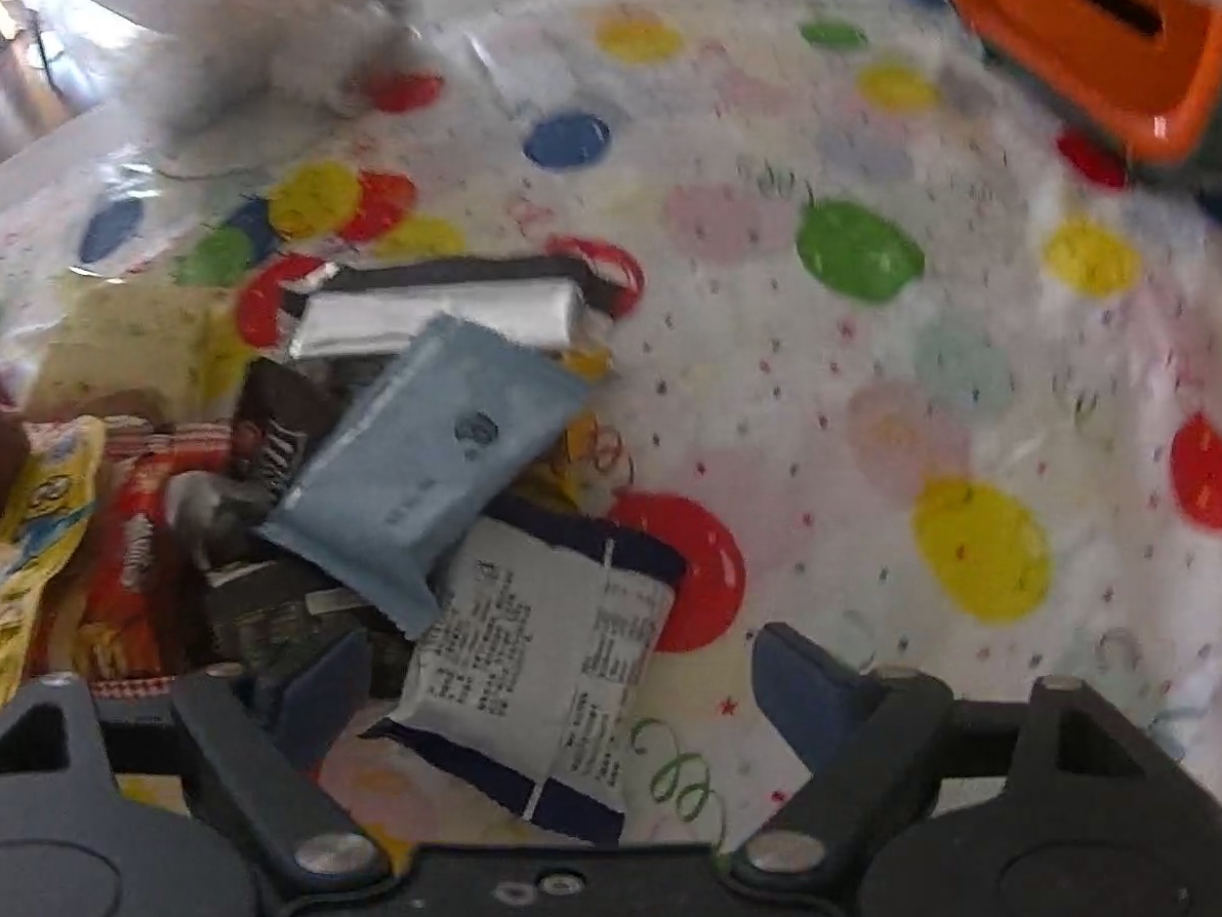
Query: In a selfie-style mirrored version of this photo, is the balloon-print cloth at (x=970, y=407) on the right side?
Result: No.
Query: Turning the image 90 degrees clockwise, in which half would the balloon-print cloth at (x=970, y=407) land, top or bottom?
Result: Bottom.
